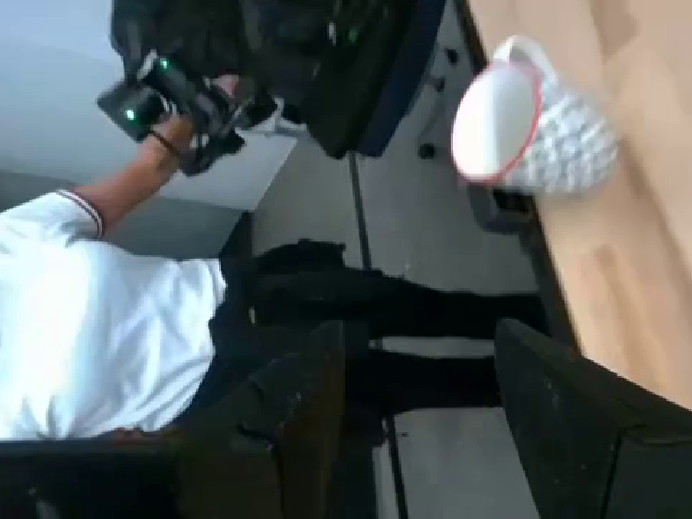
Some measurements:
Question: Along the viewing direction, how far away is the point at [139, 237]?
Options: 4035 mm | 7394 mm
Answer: 4035 mm

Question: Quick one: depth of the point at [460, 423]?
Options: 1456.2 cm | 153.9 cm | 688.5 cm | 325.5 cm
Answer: 153.9 cm

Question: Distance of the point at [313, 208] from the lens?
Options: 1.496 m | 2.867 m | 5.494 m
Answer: 2.867 m

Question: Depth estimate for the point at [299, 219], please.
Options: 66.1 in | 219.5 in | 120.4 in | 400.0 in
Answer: 120.4 in

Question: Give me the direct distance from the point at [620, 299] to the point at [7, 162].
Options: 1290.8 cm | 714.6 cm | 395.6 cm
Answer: 395.6 cm

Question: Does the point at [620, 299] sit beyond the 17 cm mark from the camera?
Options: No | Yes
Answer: Yes

